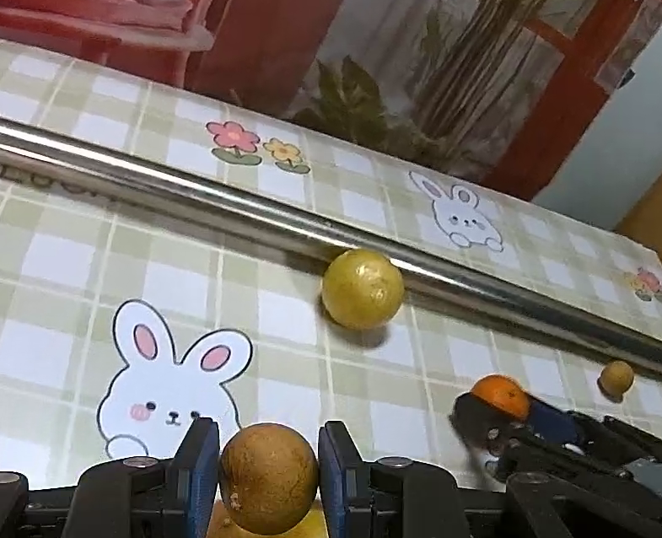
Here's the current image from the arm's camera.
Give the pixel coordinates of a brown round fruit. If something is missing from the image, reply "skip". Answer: (x=268, y=478)
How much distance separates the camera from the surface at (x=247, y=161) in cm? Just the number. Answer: 43.1
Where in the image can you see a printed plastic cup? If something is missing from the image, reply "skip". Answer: skip
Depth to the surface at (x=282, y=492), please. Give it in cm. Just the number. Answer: 13.0
